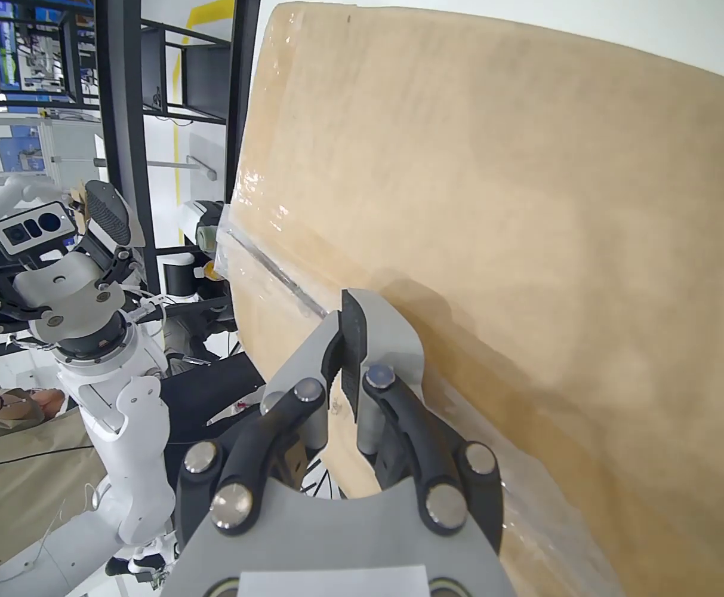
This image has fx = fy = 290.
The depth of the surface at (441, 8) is 22.6 cm.
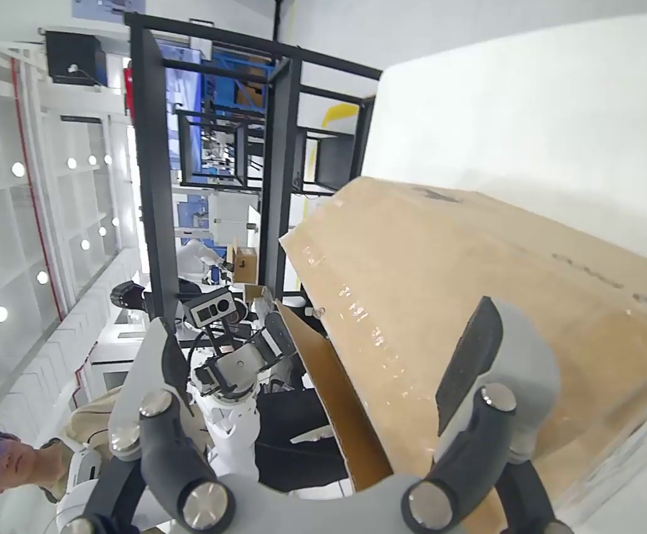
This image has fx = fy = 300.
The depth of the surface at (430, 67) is 47.0 cm.
